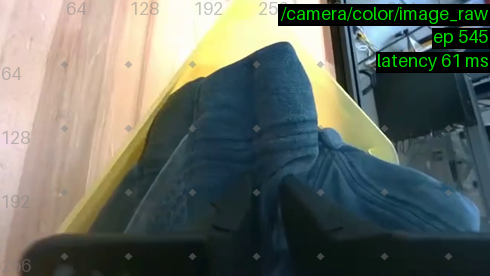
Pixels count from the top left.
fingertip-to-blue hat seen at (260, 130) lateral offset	left 0.4 centimetres
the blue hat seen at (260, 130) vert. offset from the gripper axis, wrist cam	up 2.2 centimetres
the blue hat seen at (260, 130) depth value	10.6 centimetres
